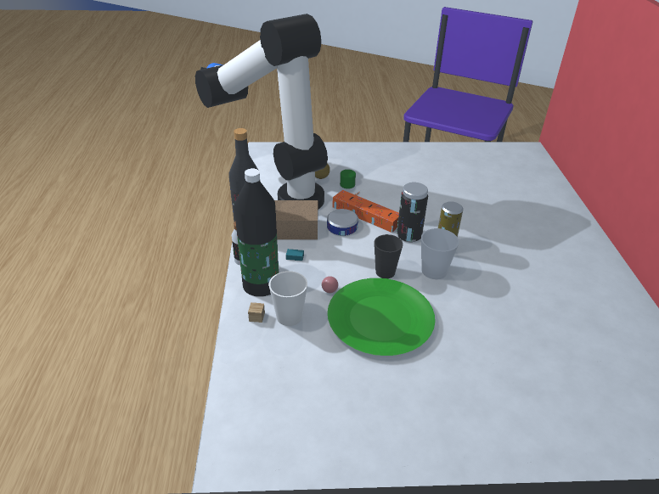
Compute the depth of the cylinder at x=347, y=178 in camera coordinates. 1.63 m
Work out whether the cup at x=387, y=258 or the box at x=367, y=210 is the more distant one. The box
Which of these is closer to the viewer: the spot at x=400, y=285 or the spot at x=476, y=103? The spot at x=400, y=285
Along the viewing direction, how far away is the spot at x=656, y=355? 1.17 m
From the camera, how far is the spot at x=346, y=221? 1.46 m
I'd like the distance from the camera to the spot at x=410, y=335. 1.19 m
At what distance from the camera does the spot at x=551, y=268 appear? 1.38 m
